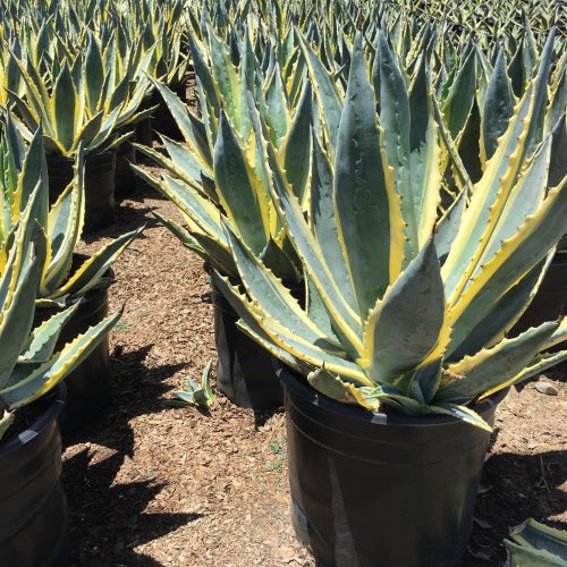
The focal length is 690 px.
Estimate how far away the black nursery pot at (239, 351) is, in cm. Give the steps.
Edge pixels: (214, 284), (256, 410)
Actual span: about 40.3 cm
Span in the image = sqrt((256 - 214)^2 + (410 - 284)^2) = 133 px
Depth = focal length * actual span / span in the image = 690 * 40.3 / 133 = 209.1 cm
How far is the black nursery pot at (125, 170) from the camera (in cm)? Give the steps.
Edge pixels: (126, 141), (125, 197)
Actual span: about 31.8 cm
Span in the image = sqrt((126 - 125)^2 + (197 - 141)^2) = 56 px
Depth = focal length * actual span / span in the image = 690 * 31.8 / 56 = 391.8 cm
